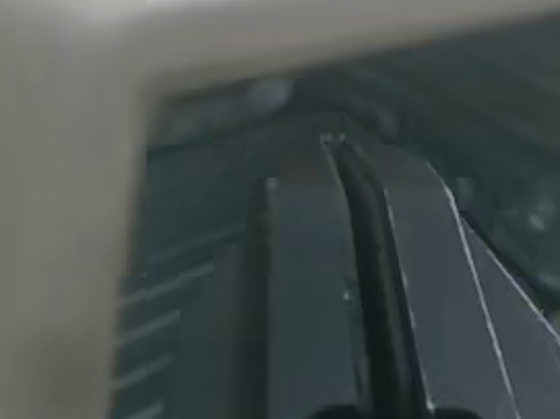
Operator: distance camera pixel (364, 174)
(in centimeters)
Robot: 8.2 cm
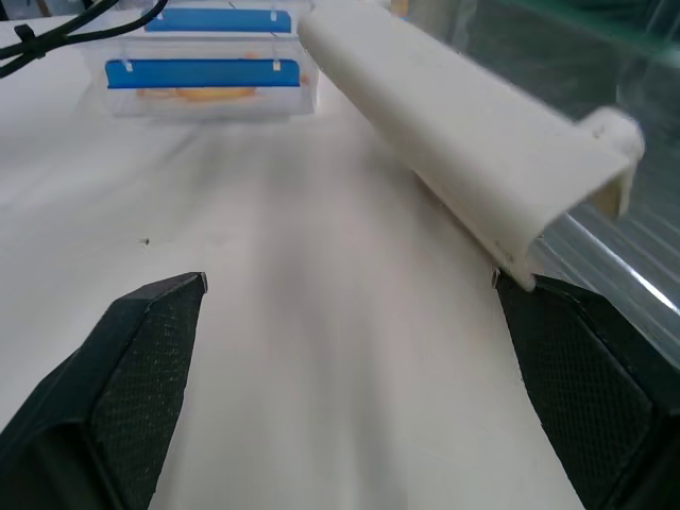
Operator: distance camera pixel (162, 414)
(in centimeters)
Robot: 7.4 cm
